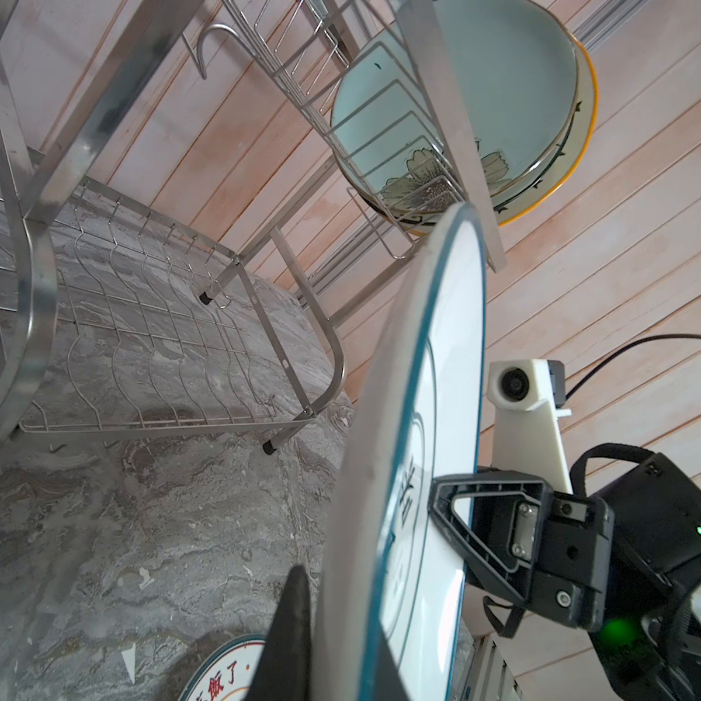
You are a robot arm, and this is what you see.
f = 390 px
Give the distance from the end effector fingertips to the plate near [410, 553]. (Unit: centimetres) Roughly is fine. Format: JSON
=> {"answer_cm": 10}
